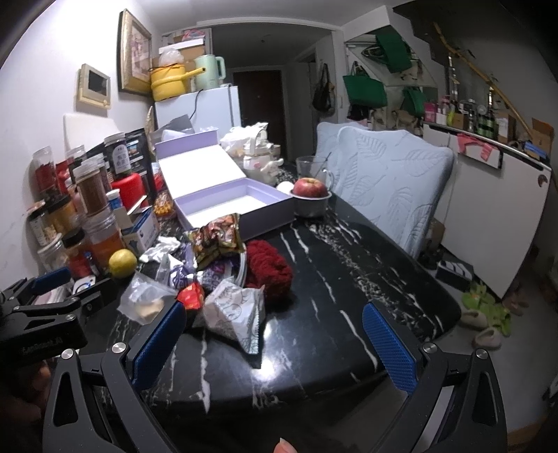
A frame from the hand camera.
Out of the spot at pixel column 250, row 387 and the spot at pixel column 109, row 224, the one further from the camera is the spot at pixel column 109, row 224.
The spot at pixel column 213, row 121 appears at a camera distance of 109.9 centimeters.
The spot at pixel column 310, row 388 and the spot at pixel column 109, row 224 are 43.1 centimeters apart.
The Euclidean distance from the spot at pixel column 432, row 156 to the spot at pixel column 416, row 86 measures 233.9 centimeters.
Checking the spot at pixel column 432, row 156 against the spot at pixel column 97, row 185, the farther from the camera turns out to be the spot at pixel column 432, row 156.
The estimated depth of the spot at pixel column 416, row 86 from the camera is 162.7 centimeters.
